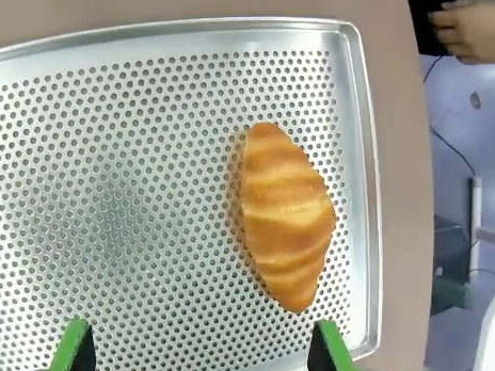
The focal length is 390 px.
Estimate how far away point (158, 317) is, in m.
0.29
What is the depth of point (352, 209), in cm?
31.5
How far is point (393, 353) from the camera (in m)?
0.36
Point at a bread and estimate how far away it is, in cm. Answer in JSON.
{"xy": [285, 213], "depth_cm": 24.9}
